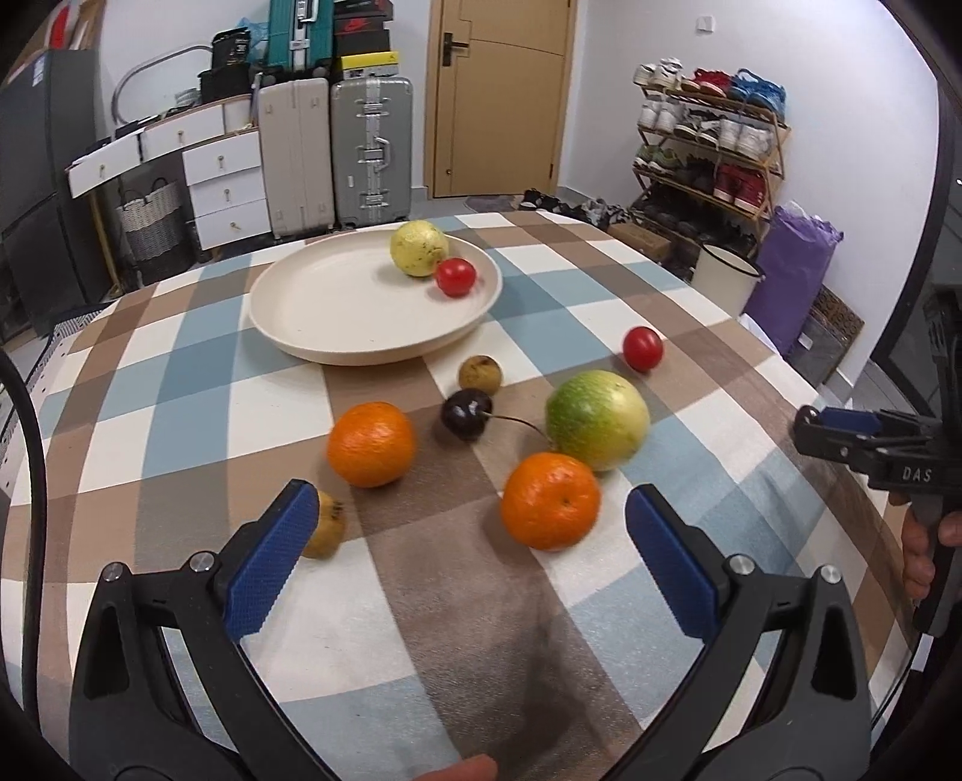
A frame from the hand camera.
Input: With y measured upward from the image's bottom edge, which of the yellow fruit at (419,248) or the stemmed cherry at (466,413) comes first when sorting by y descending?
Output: the yellow fruit
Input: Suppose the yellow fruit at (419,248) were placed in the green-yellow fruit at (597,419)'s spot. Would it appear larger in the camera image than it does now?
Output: yes
